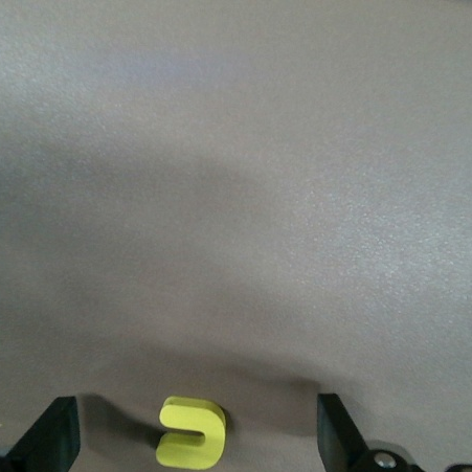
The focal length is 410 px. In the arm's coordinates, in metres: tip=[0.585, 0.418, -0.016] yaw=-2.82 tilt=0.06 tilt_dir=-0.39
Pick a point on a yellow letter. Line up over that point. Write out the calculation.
Yellow letter: at (182, 450)
Where the gripper would land: (198, 400)
Offset right in the picture ≈ -0.004 m
Offset up in the picture ≈ -0.010 m
Picture right, in the arm's axes = (cos(yaw), sin(yaw)) = (cos(-2.82), sin(-2.82)) = (-0.949, -0.316)
Picture up, in the arm's axes = (-sin(yaw), cos(yaw)) = (0.316, -0.949)
Move = offset right · picture right + offset up · picture up = -0.004 · (-0.949, -0.316) + (-0.010) · (0.316, -0.949) = (0.001, 0.011) m
Target = tip + move = (0.585, 0.418) + (0.001, 0.011) = (0.586, 0.429) m
Distance to move = √(0.001² + 0.011²) = 0.011 m
Lined up to begin with (within 0.02 m)? 0.011 < 0.02, so yes
